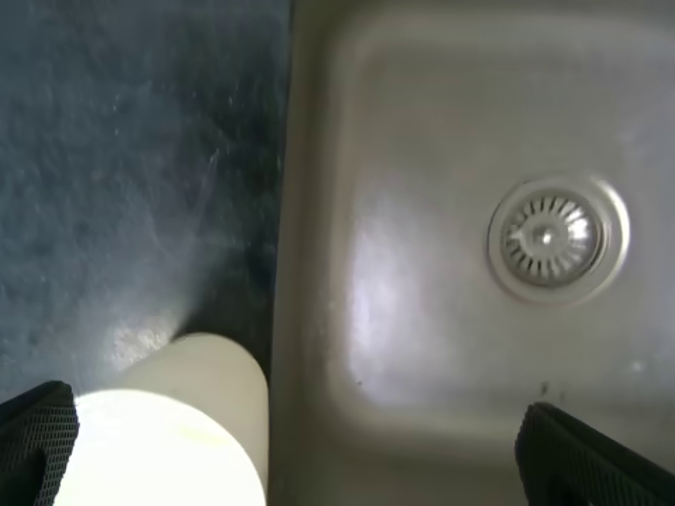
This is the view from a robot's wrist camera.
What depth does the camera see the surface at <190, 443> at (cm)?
It's roughly 12.9 cm from the lens.
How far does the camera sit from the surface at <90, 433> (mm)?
Looks like 127 mm.
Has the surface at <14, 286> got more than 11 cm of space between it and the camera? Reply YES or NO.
YES
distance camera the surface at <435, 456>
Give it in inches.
The depth is 16.5 in.
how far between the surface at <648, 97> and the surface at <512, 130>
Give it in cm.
My estimate is 11.0 cm.
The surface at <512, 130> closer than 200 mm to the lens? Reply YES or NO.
NO
